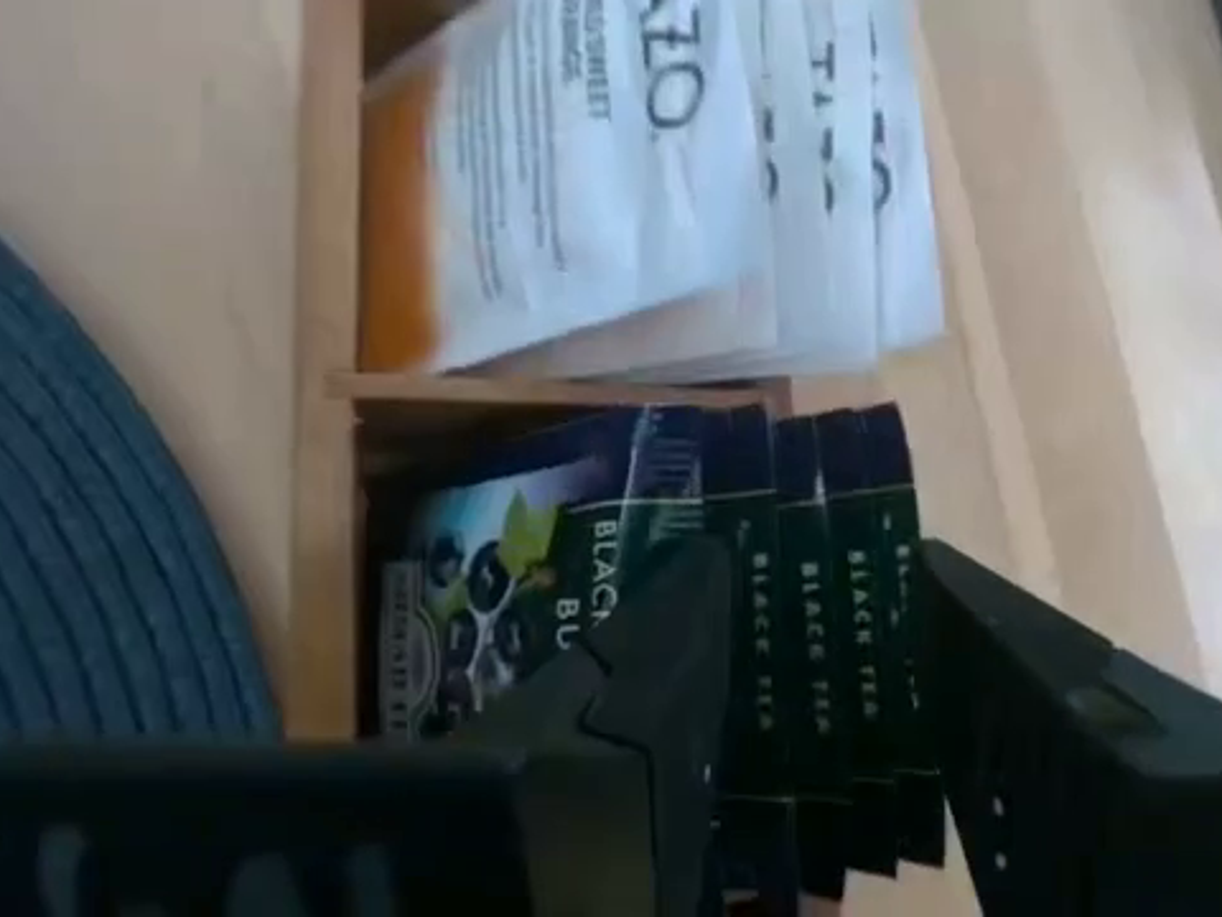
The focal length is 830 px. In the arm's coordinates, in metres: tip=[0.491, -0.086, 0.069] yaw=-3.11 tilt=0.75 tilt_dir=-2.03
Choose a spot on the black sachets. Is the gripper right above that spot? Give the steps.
Black sachets: at (836, 668)
Where the gripper would land: (785, 601)
Offset right in the image: about 0.007 m
Offset up in the image: about -0.009 m
Image right, in the arm's axes = (cos(yaw), sin(yaw)) = (cos(-3.11), sin(-3.11)) = (-1.000, -0.032)
Image up, in the arm's axes = (-sin(yaw), cos(yaw)) = (0.032, -1.000)
Move = offset right * image right + offset up * image up = 0.007 * (-1.000, -0.032) + (-0.009) * (0.032, -1.000) = (-0.007, 0.009) m
Target = tip + move = (0.491, -0.086) + (-0.007, 0.009) = (0.484, -0.077) m
Distance to move = sqrt((-0.007)^2 + 0.009^2) = 0.011 m
Lined up (within 0.02 m)? 0.011 < 0.02, so yes
